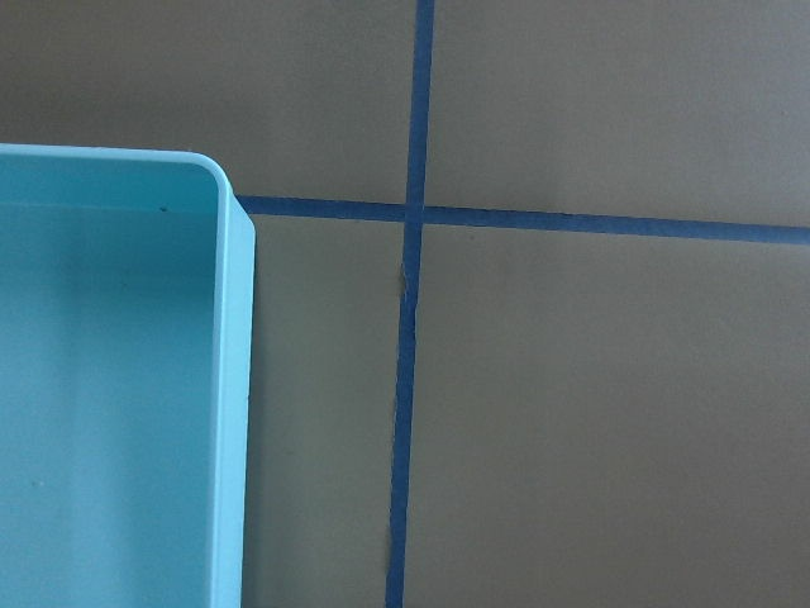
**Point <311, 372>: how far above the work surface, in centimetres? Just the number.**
0.0

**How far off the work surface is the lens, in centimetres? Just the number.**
33.6

